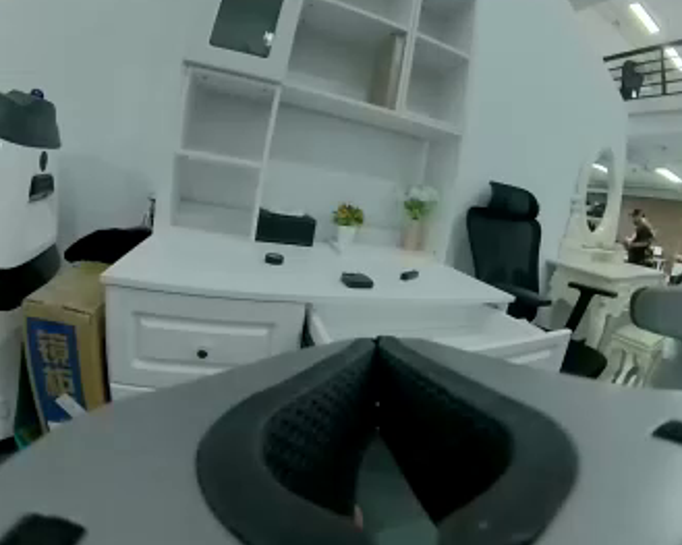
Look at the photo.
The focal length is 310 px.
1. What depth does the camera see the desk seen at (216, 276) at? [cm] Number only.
65.1
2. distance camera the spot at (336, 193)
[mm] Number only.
1206
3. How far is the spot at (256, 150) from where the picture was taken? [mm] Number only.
1055
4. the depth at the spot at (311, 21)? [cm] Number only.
88.2
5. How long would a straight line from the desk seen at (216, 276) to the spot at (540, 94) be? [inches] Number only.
72.3
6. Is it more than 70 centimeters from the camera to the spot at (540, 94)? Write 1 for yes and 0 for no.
1
